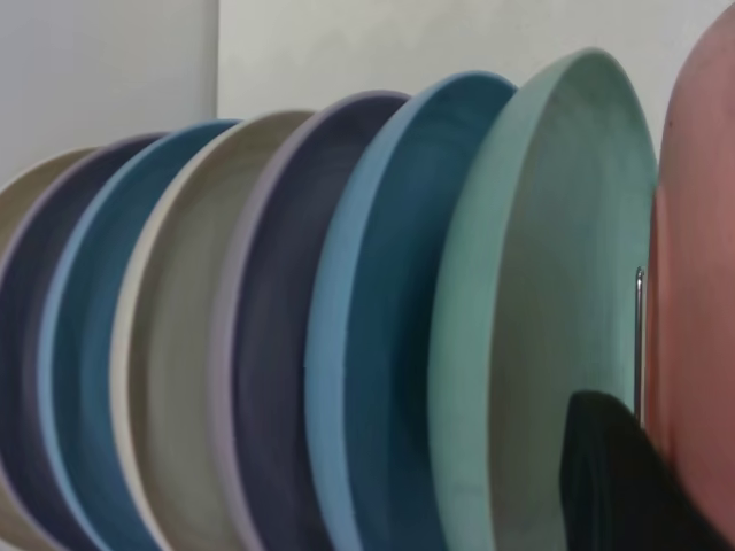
Prompt: distance point (219, 191) and point (330, 437)
Use centimeters.
Response: about 11.1 centimeters

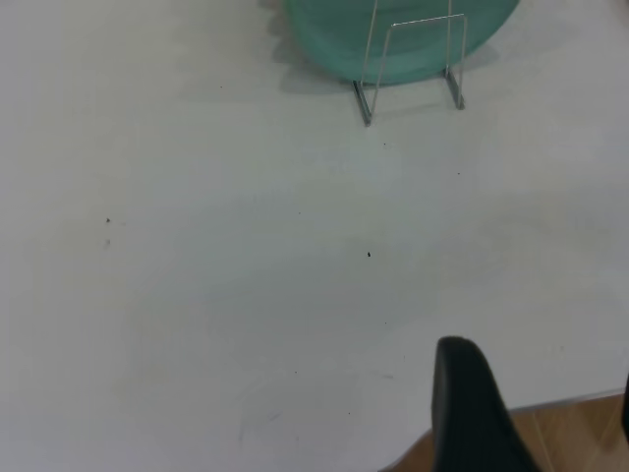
Prompt: distance point (360, 19) and the rack @ (456, 88)
Use centimeters.
Response: about 12.1 centimeters

